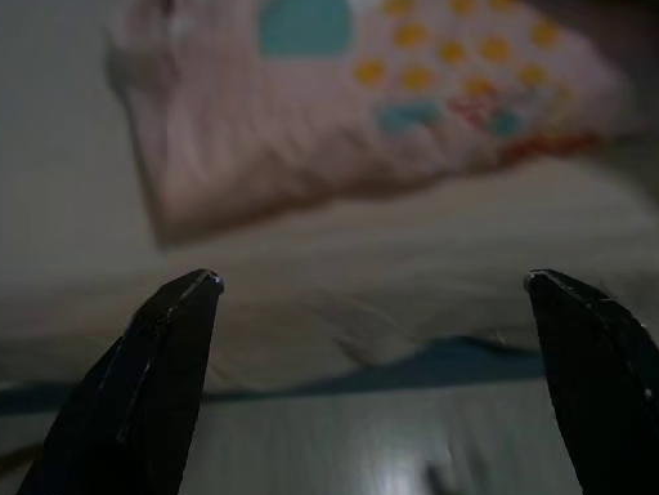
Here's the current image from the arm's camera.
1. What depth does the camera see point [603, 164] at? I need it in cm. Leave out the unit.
37.8
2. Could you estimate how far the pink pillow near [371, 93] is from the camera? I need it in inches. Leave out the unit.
12.0
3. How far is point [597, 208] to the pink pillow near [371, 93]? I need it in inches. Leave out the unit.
7.6
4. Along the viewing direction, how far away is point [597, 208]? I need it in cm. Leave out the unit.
37.4
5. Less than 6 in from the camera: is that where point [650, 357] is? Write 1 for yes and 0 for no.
1
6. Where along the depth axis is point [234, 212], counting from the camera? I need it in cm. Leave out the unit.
35.3
